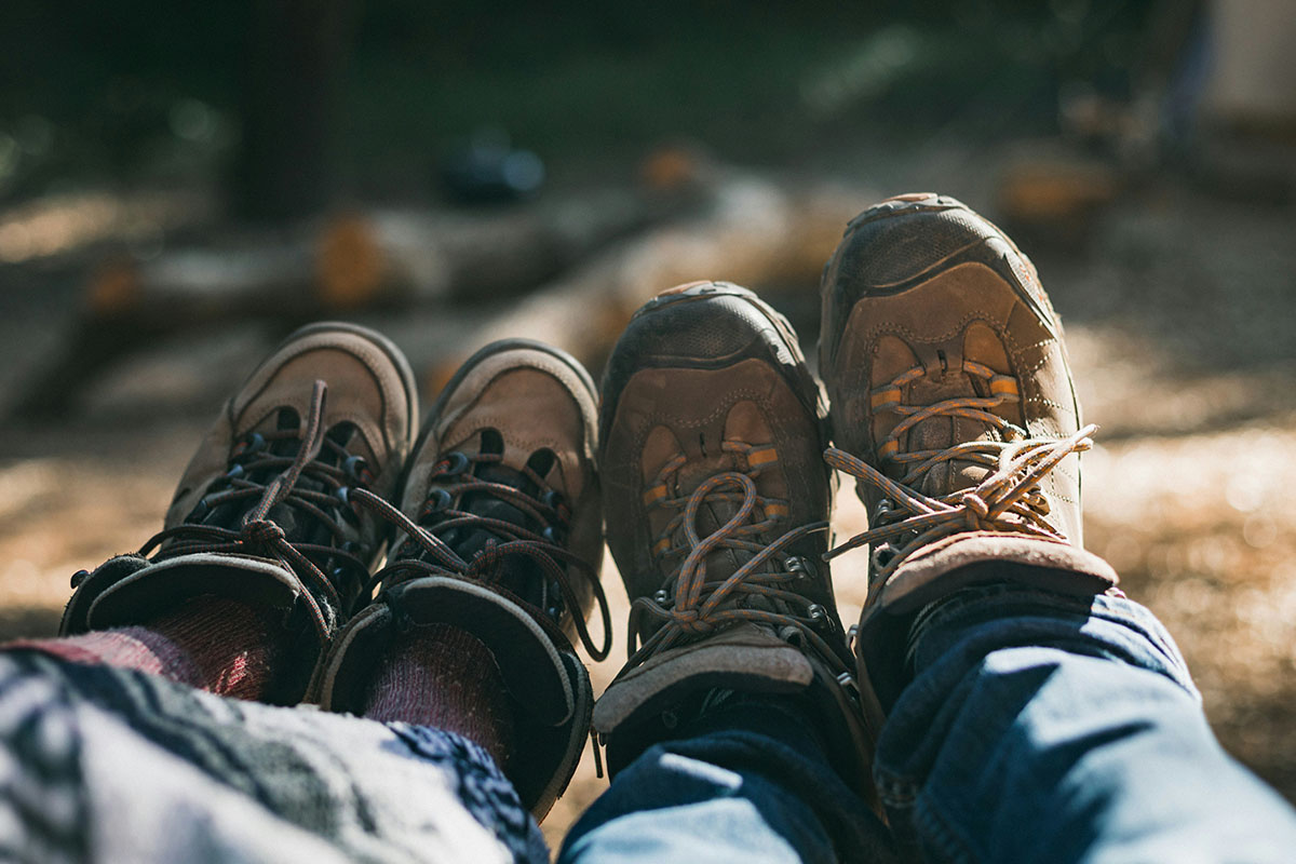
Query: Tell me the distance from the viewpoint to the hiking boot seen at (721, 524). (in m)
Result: 0.591 m.
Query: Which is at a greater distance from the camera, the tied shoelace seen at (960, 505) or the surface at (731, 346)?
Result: It's the surface at (731, 346).
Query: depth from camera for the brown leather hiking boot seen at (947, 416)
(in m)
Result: Close to 0.581 m.
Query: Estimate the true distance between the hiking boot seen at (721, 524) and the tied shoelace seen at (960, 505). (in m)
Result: Close to 0.113 m.
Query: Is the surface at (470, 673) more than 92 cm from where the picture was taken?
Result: no
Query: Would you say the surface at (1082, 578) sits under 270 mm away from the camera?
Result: no
